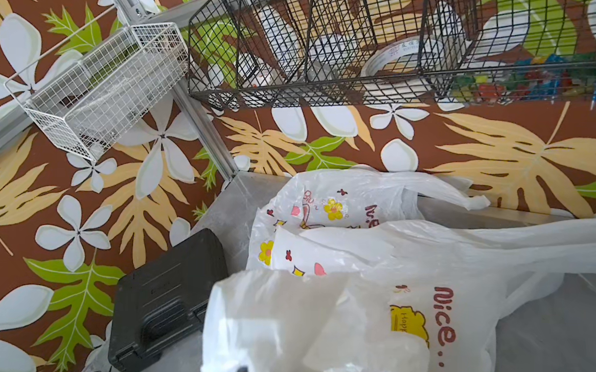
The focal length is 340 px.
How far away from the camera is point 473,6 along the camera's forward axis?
1.351 feet

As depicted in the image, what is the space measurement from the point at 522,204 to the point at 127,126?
634 mm

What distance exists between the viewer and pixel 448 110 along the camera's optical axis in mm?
522

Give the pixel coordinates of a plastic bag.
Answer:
[295, 335]

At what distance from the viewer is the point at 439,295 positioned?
18.09 inches

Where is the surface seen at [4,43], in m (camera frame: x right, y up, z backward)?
(-0.492, 0.224, -0.516)

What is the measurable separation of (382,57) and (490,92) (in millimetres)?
190

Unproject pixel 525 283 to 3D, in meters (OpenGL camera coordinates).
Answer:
(0.263, -0.108, -0.445)

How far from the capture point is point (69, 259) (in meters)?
0.638

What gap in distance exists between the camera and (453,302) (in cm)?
44.8

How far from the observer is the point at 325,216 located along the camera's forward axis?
65.9cm

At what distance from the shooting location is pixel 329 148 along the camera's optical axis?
27.65 inches

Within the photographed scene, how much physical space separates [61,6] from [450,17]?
0.638 meters

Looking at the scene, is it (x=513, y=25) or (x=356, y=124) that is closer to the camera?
(x=513, y=25)

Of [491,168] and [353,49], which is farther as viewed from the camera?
[491,168]

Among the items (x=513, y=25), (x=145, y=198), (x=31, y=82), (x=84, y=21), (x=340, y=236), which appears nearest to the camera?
(x=513, y=25)

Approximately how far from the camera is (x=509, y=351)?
439 mm

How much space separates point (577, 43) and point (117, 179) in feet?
2.472
